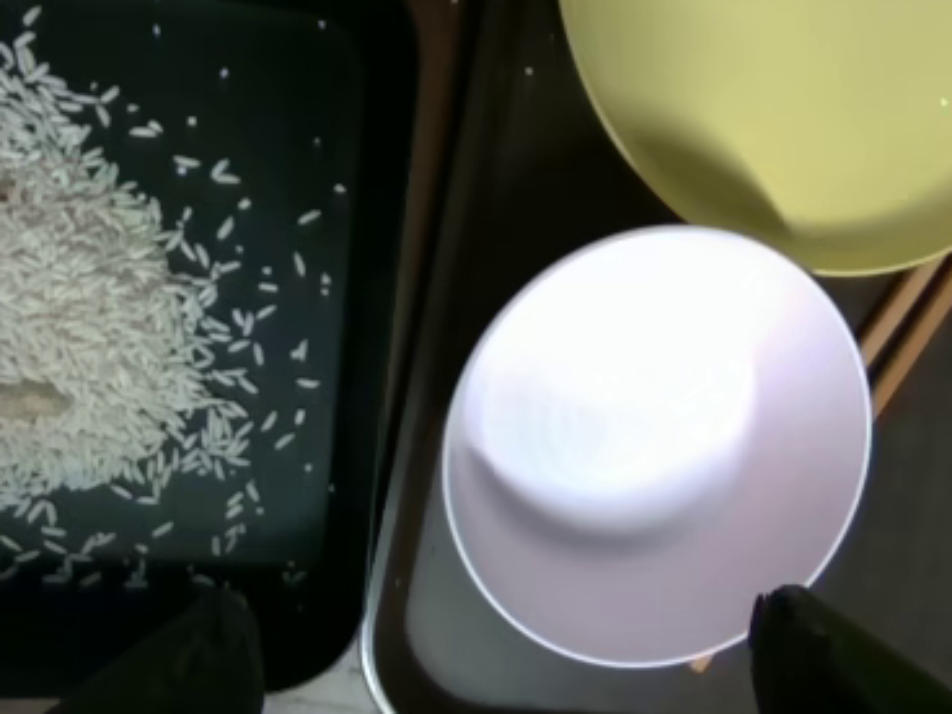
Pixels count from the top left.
**Is the gripper going to be short of the white bowl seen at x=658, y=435 even after moving 9 centimeters in the direction it points?
[A] Yes
[B] No**
A

**Is the white bowl left or right of the robot hand?
[A] left
[B] right**
B

